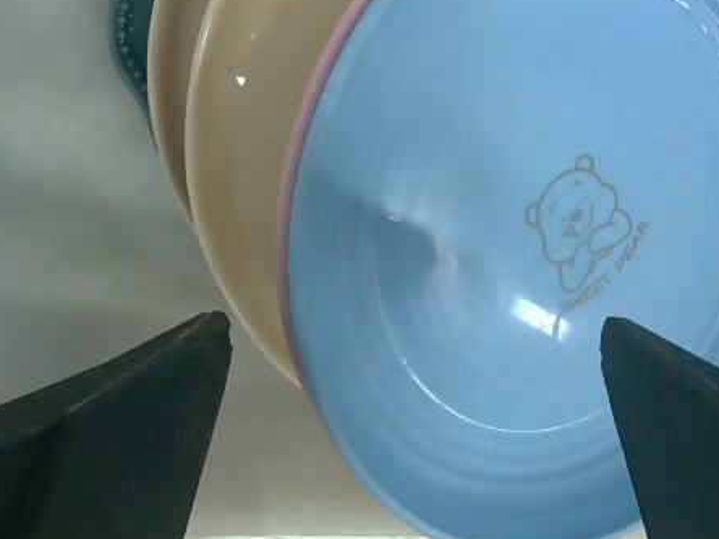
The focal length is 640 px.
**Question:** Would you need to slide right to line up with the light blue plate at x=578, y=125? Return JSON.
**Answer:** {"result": true}

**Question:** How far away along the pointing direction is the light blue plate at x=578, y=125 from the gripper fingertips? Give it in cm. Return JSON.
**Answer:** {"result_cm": 7.1}

